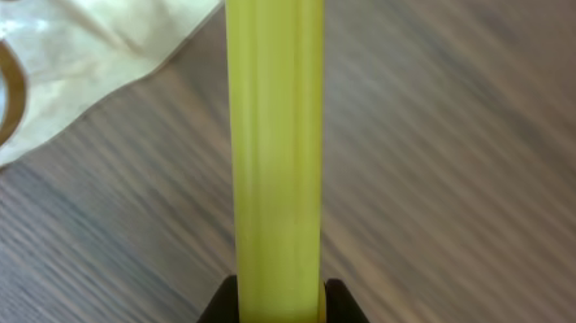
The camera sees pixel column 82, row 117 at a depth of 17.1 centimetres.
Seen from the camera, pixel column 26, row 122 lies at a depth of 16.3 centimetres.
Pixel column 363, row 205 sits 19.6 centimetres from the camera.
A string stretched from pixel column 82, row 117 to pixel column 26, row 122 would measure 2.0 centimetres.
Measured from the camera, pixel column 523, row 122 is 20.3 centimetres away.
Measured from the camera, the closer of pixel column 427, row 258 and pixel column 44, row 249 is pixel column 44, row 249.
